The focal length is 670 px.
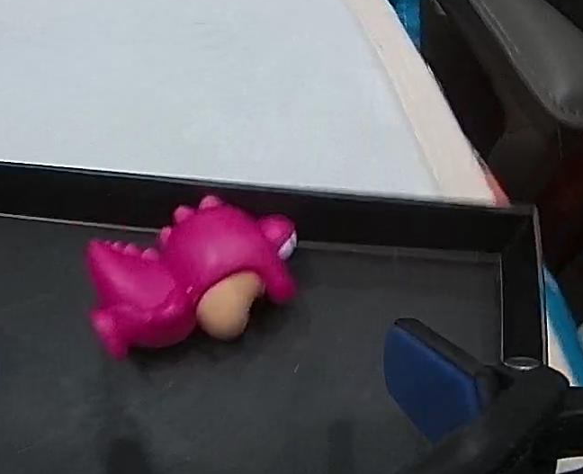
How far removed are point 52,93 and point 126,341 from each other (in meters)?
0.131

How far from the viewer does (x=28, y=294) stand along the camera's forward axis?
0.224m

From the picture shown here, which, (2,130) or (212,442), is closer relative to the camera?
(212,442)

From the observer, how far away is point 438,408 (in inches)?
4.43

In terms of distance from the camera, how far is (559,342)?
22.6 cm

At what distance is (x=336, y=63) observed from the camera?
274 millimetres

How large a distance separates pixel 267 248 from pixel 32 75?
150 millimetres

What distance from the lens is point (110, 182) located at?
0.209 metres

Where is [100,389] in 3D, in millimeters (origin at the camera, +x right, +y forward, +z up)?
(-61, 211, -51)

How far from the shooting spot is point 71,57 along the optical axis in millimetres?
279

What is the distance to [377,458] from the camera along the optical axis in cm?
20.4

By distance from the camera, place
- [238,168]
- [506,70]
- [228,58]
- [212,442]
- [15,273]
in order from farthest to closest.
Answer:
[506,70]
[228,58]
[238,168]
[15,273]
[212,442]

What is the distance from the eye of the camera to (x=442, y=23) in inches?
14.15

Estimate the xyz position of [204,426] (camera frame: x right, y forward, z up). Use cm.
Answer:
(-2.6, 20.7, -6.1)

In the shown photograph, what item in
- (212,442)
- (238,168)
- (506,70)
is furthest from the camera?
(506,70)

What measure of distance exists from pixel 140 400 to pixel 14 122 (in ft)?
0.437

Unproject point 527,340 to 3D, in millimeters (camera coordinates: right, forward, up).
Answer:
(74, 198, -33)

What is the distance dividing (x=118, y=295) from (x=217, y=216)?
38 mm

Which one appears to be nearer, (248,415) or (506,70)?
(248,415)

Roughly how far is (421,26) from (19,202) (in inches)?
9.84

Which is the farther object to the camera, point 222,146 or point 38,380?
point 222,146

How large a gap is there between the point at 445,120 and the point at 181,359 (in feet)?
0.453

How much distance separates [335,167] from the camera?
252 mm
